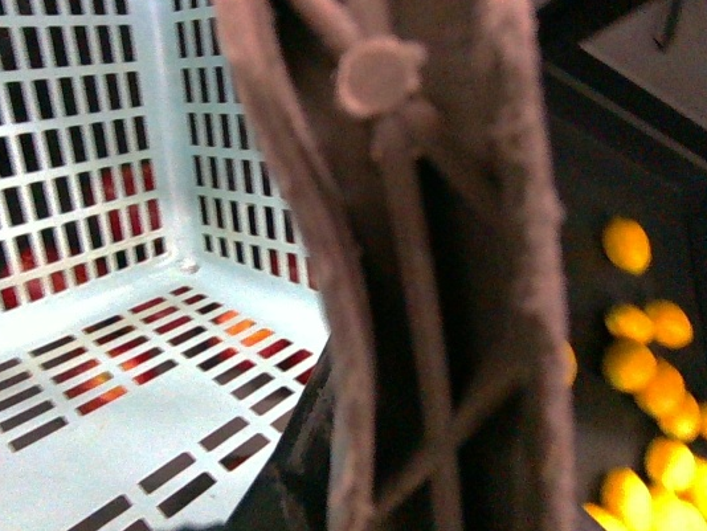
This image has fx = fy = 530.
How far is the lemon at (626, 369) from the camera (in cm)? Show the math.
Actual size ≈ 7.3 cm
Opposite edges: (617, 389), (639, 345)
Size in pixels = √((639 − 617)² + (389 − 345)²) = 49 px
Distance from the camera = focal length × actual size / size in pixels = 530 × 7.3 / 49 = 79.0 cm
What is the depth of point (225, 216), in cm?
32.9
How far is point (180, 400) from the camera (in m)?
0.260
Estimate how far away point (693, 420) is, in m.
0.770
